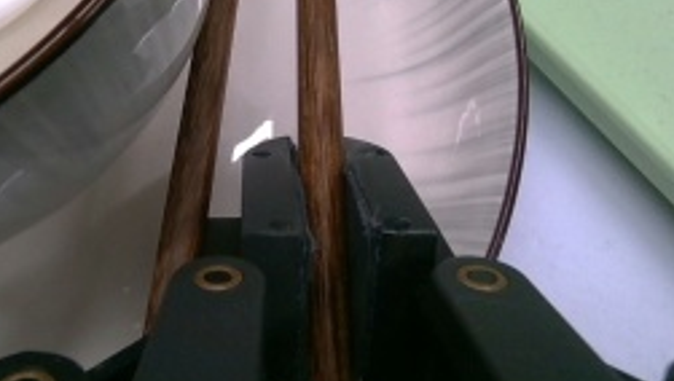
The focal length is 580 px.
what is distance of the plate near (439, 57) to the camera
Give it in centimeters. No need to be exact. 12 centimeters
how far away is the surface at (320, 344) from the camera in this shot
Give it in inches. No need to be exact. 3 inches
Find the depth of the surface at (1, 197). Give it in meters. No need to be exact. 0.06 meters
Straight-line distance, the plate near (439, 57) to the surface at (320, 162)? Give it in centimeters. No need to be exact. 4 centimeters
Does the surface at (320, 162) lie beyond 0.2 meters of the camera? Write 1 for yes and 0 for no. 0
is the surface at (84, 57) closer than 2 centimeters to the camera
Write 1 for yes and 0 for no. 0
